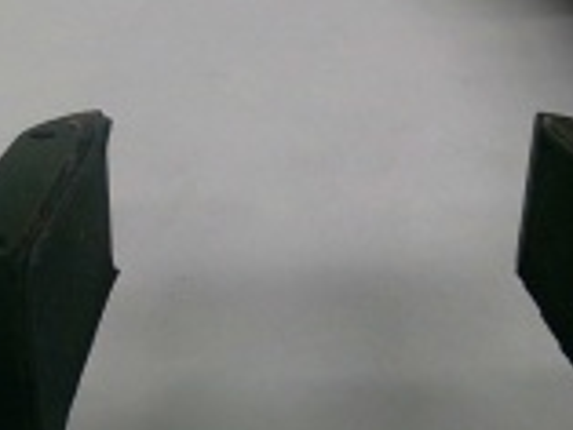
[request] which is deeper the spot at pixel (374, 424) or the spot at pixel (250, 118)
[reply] the spot at pixel (250, 118)
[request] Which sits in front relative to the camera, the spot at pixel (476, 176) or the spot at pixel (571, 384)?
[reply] the spot at pixel (571, 384)
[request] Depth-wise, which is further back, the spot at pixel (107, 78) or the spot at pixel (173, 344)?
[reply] the spot at pixel (107, 78)
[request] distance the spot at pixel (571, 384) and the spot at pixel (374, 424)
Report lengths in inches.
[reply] around 1.2 inches
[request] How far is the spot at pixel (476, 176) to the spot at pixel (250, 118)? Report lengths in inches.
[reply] around 1.7 inches
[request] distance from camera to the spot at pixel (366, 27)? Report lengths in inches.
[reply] around 6.4 inches
